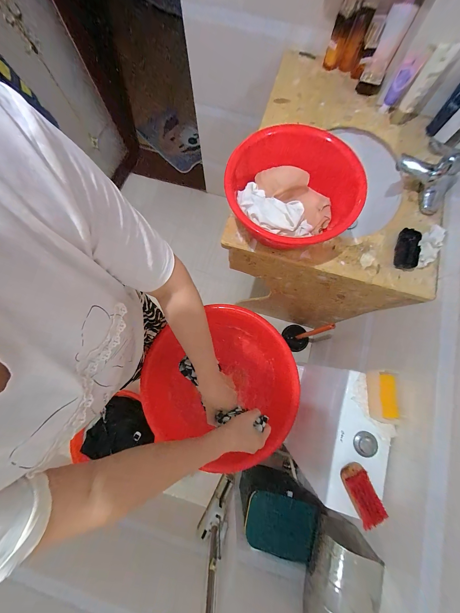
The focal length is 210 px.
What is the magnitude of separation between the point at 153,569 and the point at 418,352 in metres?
1.292

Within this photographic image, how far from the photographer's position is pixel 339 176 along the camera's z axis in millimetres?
545

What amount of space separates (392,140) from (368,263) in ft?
1.450

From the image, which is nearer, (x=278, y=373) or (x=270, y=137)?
(x=270, y=137)

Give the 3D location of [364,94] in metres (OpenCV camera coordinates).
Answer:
(0.429, -0.669, 0.695)

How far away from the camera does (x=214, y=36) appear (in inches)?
33.48

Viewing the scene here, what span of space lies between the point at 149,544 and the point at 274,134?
5.036ft

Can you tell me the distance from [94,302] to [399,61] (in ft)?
3.073

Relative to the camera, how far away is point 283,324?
1356mm

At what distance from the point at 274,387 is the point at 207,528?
671 millimetres

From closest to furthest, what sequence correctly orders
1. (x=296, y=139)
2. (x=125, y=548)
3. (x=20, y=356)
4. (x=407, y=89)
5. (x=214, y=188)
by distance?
(x=20, y=356), (x=296, y=139), (x=407, y=89), (x=125, y=548), (x=214, y=188)

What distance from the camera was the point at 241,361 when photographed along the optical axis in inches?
32.72

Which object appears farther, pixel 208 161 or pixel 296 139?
pixel 208 161

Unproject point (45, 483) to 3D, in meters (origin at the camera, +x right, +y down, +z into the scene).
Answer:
(-0.205, 0.198, 0.231)

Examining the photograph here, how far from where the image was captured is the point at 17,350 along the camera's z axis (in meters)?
0.186

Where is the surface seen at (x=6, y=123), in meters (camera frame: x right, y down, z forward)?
(-0.145, -0.118, 0.140)

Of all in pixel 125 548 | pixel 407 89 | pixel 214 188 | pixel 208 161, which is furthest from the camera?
pixel 214 188

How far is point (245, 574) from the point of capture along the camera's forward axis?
2.177ft

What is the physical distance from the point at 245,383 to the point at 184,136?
188.3 cm

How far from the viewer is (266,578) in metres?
0.636

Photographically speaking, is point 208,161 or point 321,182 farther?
point 208,161

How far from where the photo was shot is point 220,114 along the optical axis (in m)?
1.054

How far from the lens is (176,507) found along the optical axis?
1072 millimetres
